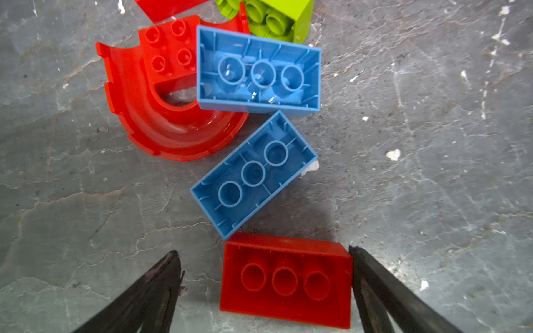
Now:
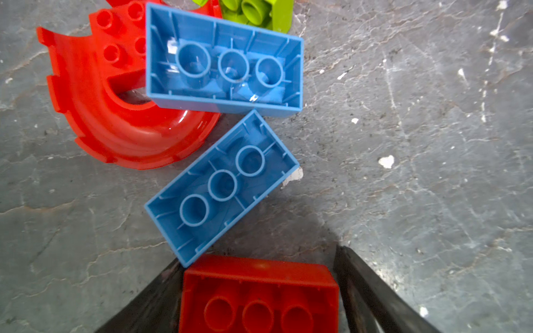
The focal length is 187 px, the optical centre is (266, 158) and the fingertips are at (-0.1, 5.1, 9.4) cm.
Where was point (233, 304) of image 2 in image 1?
[265, 270]
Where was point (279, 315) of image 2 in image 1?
[302, 279]
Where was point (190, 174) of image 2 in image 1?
[226, 164]
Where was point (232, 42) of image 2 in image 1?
[261, 53]
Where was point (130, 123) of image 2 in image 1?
[172, 121]
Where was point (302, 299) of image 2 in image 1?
[321, 266]
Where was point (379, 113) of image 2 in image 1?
[387, 112]
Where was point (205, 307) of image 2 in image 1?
[241, 271]
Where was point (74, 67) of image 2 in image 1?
[124, 75]
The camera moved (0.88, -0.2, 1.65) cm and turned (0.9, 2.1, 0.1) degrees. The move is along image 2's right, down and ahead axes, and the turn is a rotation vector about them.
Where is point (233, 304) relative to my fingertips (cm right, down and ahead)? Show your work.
Match in image 1: (265, 270)
Lens distortion: small
With the camera's turn undone = (265, 270) rotated by (-0.9, -2.1, -0.1) degrees = (258, 274)
Disparity in y = 274 - 304 = -30 px
Pixels from centre = 274 - 158 = 116 px
Depth = (focal length * move down - pixels from centre * move ahead) / disparity = (187 * (-0.2) - 116 * 1.65) / (-30) = (-37.4 - 191.4) / (-30) = -228.8 / (-30) = 7.6 cm
Right of the camera ~ -1.3 cm
Down from the camera ~ 5.6 cm
Offset = (right, down, depth) - fingertips = (-1.3, 5.6, 7.6) - (-0.1, 5.1, 9.4) = (-1.2, 0.5, -1.8) cm
If I closed now, would that point be between the fingertips? yes
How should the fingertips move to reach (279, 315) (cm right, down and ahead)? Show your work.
Match in image 1: (302, 279)
Lens distortion: small
With the camera's turn undone = (302, 279) rotated by (-0.9, -2.1, -0.1) degrees = (295, 282)
Disparity in y = 282 - 315 = -33 px
Pixels from centre = 282 - 158 = 124 px
Depth = (focal length * move down - pixels from centre * move ahead) / disparity = (187 * (-0.2) - 124 * 1.65) / (-33) = (-37.4 - 204.6) / (-33) = -242 / (-33) = 7.3 cm
Right of the camera ~ 0.5 cm
Down from the camera ~ 5.8 cm
Offset = (right, down, depth) - fingertips = (0.5, 5.8, 7.3) - (-0.1, 5.1, 9.4) = (0.6, 0.7, -2.1) cm
If I closed now, would that point be between the fingertips? yes
